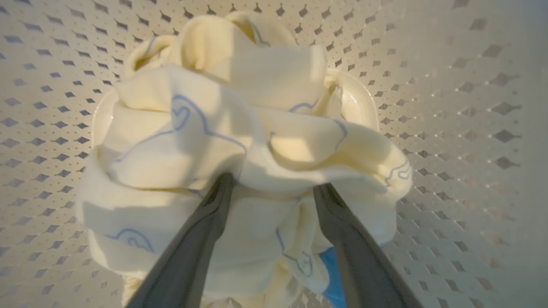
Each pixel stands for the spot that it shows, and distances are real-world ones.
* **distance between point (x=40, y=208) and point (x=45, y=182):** 20 millimetres
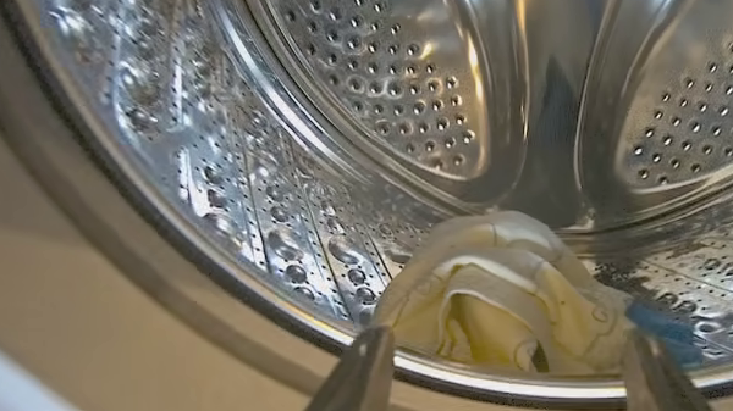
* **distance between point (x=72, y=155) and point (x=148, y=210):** 26 millimetres
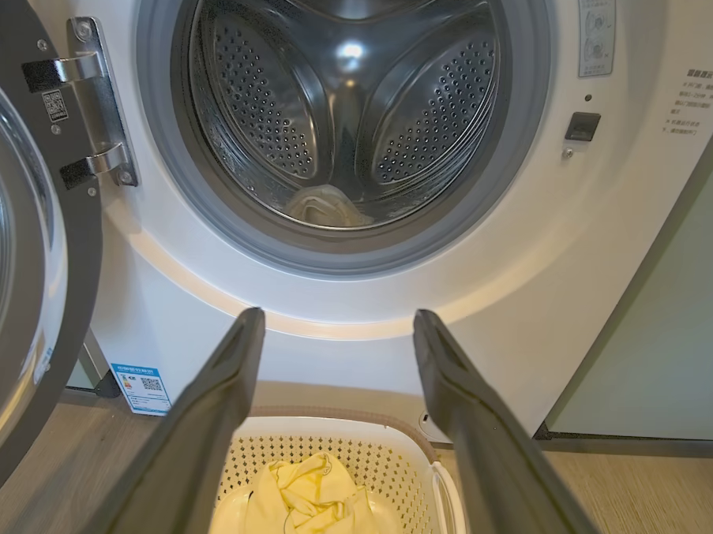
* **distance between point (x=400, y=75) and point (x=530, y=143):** 123 millimetres
